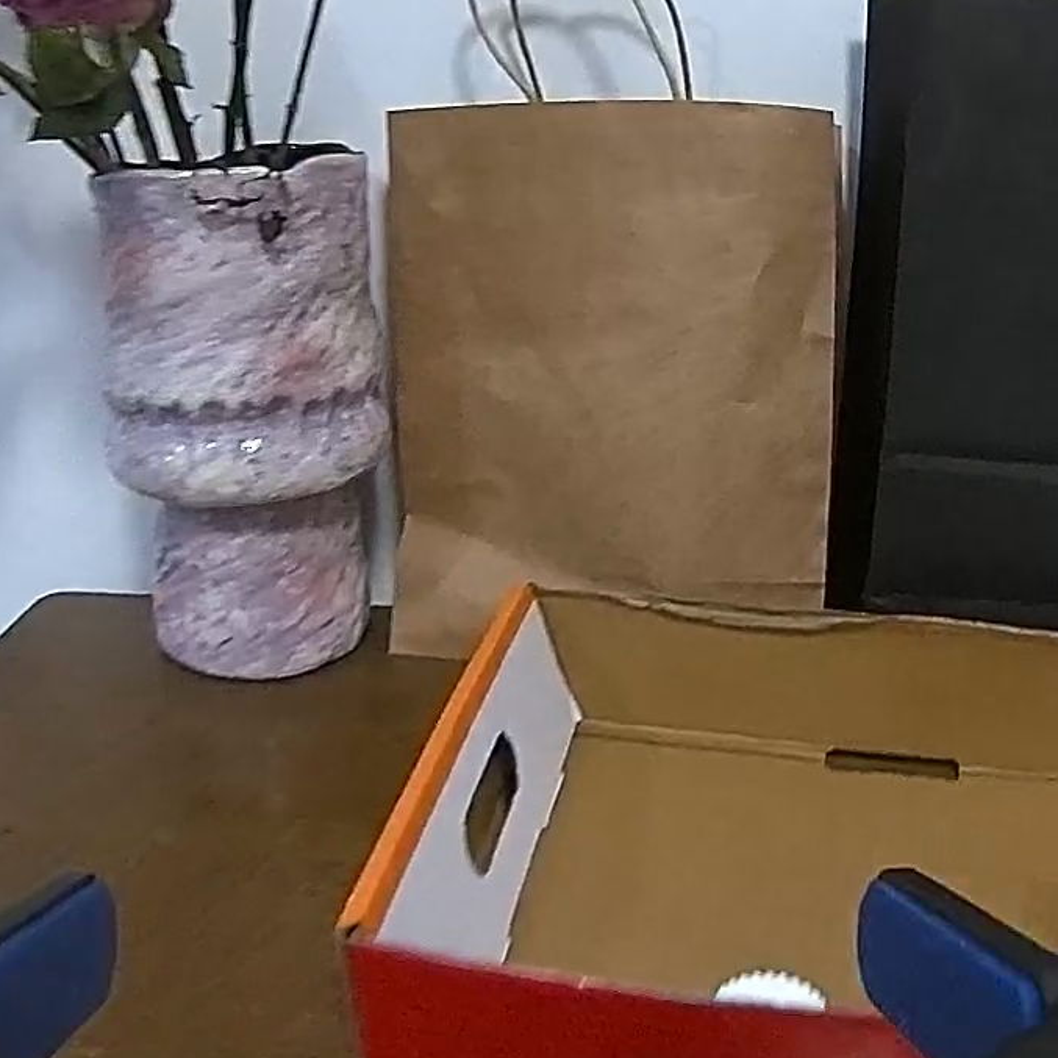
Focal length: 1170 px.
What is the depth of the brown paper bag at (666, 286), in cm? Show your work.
True span ≈ 20.6 cm
Edges: (389, 286), (833, 286)
Apparent span = 833 − 389 = 444 px
Distance = focal length × true span ÷ apparent span = 1170 × 20.6 ÷ 444 = 54.3 cm
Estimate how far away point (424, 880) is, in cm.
33.1
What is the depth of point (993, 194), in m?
0.421
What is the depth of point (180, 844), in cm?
43.4
